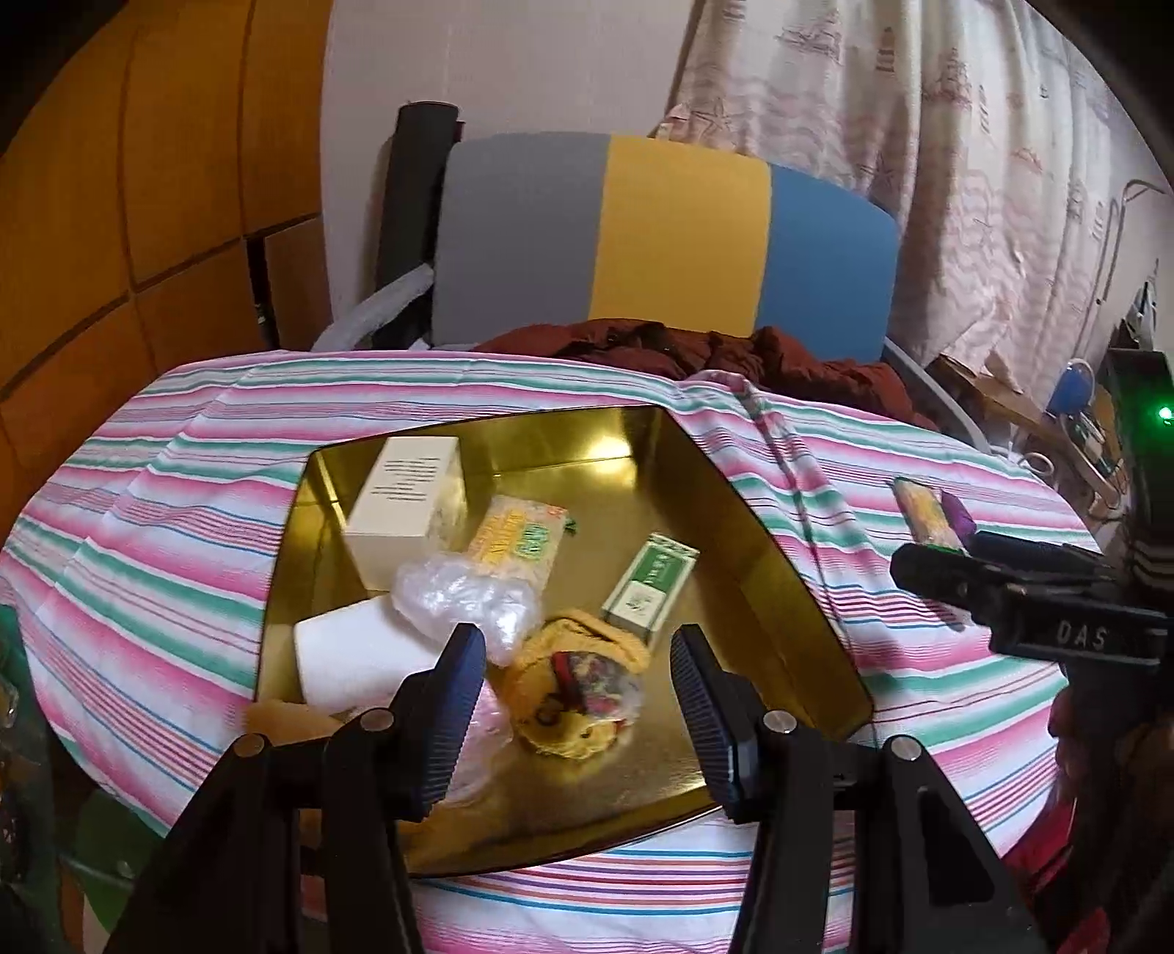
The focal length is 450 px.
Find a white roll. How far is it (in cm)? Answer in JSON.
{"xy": [360, 652], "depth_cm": 20.4}
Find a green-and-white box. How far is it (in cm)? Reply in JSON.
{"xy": [650, 583], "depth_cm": 23.8}
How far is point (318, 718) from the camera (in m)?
0.143
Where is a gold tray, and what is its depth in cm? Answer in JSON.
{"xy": [777, 587], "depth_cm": 23.8}
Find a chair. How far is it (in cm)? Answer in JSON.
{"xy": [660, 235], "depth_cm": 83.1}
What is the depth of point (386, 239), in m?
0.946
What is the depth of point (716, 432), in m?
0.412
